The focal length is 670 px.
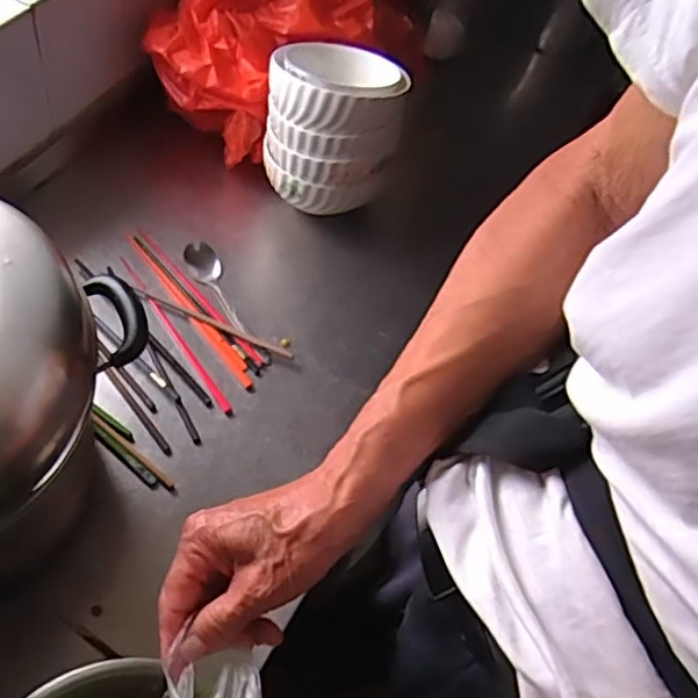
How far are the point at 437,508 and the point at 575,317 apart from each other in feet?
0.450

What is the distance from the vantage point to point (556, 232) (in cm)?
42.5

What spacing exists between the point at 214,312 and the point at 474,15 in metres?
0.666

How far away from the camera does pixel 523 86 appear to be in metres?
1.209

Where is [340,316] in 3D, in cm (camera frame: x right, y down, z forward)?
(-2.0, -3.6, 77.7)

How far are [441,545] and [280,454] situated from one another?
294mm

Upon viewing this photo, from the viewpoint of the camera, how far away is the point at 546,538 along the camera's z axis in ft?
1.203

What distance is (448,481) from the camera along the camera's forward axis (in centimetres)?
41.2

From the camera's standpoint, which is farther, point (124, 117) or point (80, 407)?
point (124, 117)

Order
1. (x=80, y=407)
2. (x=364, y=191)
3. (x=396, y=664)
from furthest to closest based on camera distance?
(x=364, y=191) → (x=396, y=664) → (x=80, y=407)

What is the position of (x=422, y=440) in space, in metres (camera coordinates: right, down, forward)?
(0.036, 0.054, 0.407)

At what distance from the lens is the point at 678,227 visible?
269 millimetres

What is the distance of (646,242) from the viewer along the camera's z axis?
0.285 metres

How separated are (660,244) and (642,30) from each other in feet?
0.372

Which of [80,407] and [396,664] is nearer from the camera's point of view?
[80,407]

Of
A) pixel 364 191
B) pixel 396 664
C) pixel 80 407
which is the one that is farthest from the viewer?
pixel 364 191

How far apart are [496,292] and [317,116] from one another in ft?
1.244

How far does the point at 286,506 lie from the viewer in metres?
0.386

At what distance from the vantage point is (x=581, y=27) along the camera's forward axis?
117.9 cm

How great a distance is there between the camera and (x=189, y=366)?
683 mm

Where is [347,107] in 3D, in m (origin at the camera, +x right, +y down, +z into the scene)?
(-0.012, -0.246, 0.701)

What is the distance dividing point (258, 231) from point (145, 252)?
0.491ft
